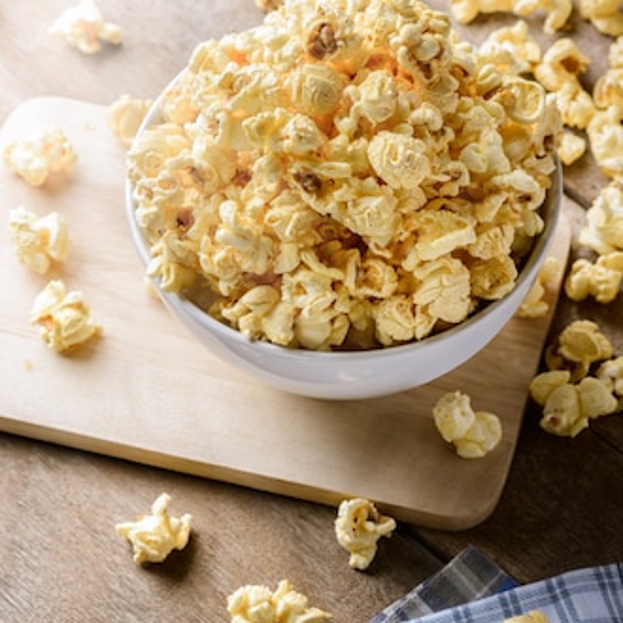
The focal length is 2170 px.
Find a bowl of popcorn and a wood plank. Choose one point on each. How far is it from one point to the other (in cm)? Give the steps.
Bowl of popcorn: pixel (346, 193), depth ~ 70.4 cm
Wood plank: pixel (178, 370), depth ~ 81.4 cm
Difference across the image ~ 8.0 cm
Depth difference = 81.4 - 70.4 = 11.0 cm
Distance = sqrt(difference across the image**2 + depth difference**2) = sqrt(8.0**2 + 11.0**2) = 13.6 cm
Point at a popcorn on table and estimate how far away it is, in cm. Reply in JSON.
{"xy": [270, 618], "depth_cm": 76.5}
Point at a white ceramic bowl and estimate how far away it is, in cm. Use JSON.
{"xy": [361, 361], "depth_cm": 73.3}
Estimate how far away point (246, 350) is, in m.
0.741
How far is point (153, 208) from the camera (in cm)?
73.4
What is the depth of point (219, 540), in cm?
79.4
